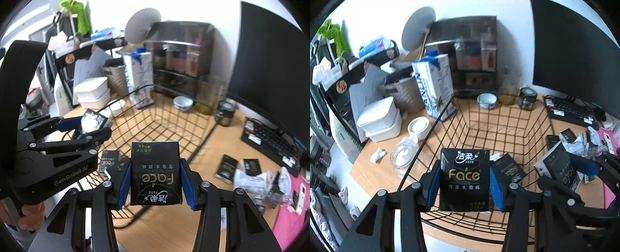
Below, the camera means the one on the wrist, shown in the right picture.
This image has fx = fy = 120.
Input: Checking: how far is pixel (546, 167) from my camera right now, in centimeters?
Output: 9.0 centimeters
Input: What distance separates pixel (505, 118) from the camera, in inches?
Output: 14.4 inches
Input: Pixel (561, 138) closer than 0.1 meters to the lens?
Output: no
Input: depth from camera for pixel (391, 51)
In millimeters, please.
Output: 356 millimeters
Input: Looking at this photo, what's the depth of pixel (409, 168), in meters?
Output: 0.150 meters
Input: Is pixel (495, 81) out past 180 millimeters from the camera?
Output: yes
